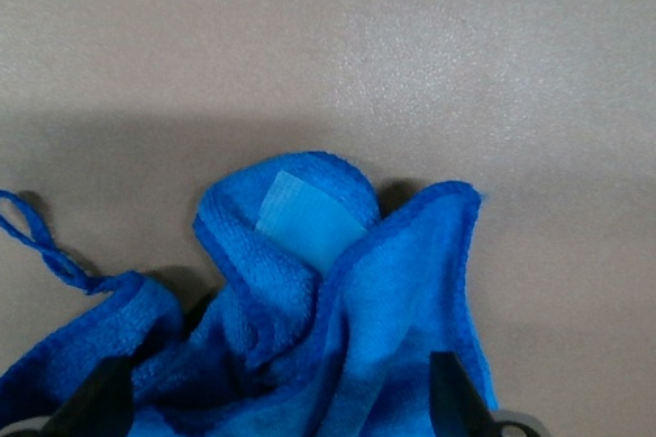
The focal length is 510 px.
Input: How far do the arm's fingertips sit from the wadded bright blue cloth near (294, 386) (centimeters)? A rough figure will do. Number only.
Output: 2
